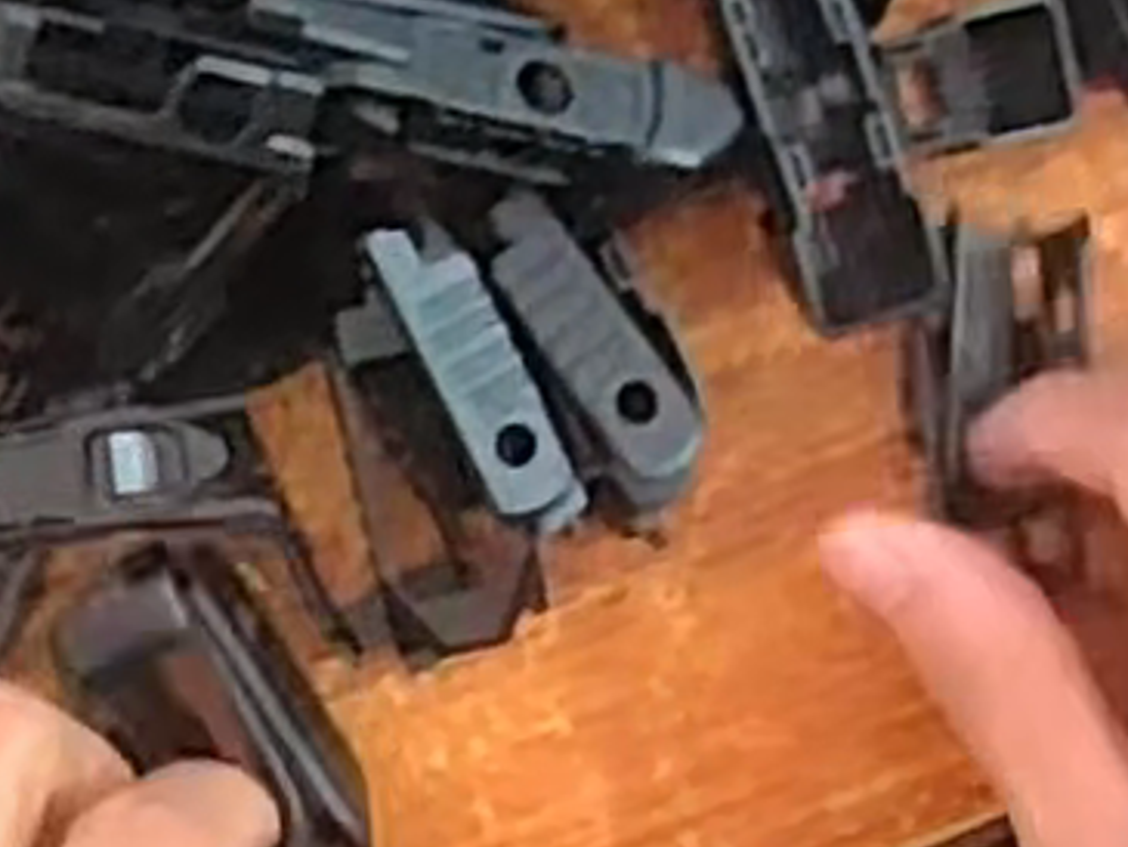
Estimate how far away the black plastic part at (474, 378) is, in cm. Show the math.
Edge pixels: (398, 228), (557, 532)
Actual span ≈ 4.3 cm
Apparent span = √((557 − 398)² + (532 − 228)²) = 343 px
Focal length ≈ 2260 px
Depth = focal length × actual span ÷ apparent span = 2260 × 4.3 ÷ 343 = 28.3 cm
